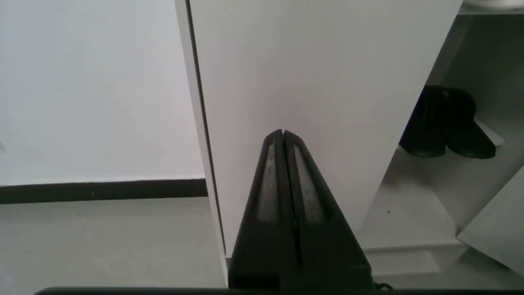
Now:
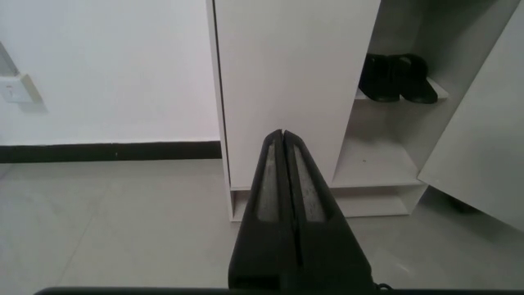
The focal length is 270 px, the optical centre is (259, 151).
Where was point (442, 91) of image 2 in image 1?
[496, 136]
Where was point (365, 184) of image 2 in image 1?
[392, 247]
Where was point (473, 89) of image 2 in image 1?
out of view
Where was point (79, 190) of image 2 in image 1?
[46, 240]
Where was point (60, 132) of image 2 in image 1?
[24, 170]
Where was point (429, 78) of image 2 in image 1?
[477, 118]
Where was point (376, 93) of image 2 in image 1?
[413, 146]
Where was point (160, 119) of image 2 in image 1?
[142, 155]
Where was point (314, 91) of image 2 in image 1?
[335, 153]
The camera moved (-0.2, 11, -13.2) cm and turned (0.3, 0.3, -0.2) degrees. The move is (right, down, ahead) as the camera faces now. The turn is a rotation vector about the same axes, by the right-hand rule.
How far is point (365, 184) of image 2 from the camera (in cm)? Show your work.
In image 1: (392, 247)
Lens distortion: small
Corrected for the turn = (392, 247) rotated by (-0.3, -0.3, 0.2) degrees = (390, 249)
Shift in y = 249 − 184 = 65 px
Pixels from centre = 249 − 151 = 98 px
Depth = (focal length × move down − pixels from centre × move ahead) ÷ shift = (270 × 11 − 98 × (-13.2)) ÷ 65 = (2970 − (-1293.6)) ÷ 65 = 4263.6 ÷ 65 = 65.6 cm
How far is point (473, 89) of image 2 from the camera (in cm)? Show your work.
In image 1: out of view, so can't triangulate
Estimated depth ≈ 49.4 cm
